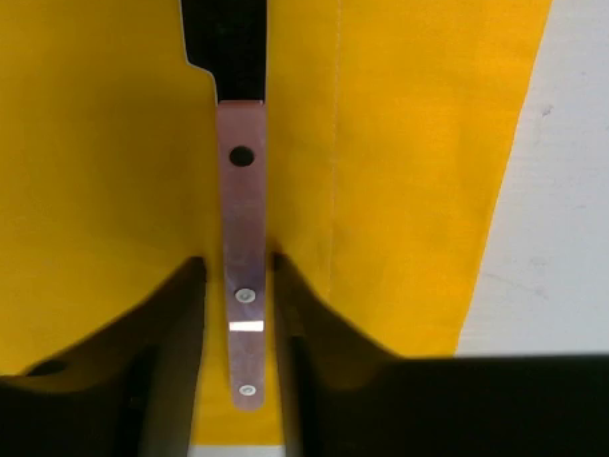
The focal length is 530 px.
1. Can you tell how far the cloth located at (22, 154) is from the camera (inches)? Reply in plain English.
Depth: 5.1 inches.
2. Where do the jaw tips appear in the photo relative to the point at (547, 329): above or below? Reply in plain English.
The jaw tips appear above the point at (547, 329) in the photo.
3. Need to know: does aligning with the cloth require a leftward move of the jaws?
yes
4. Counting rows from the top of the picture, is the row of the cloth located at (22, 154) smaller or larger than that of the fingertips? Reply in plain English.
The row number is smaller for the cloth located at (22, 154).
